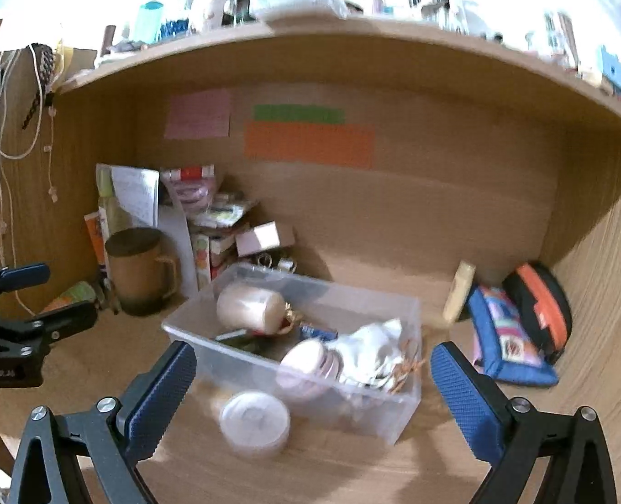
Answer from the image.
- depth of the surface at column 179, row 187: 397mm.
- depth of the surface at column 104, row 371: 257mm.
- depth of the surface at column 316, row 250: 474mm.
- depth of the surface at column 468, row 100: 316mm.
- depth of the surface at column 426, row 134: 361mm.
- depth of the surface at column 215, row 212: 399mm.
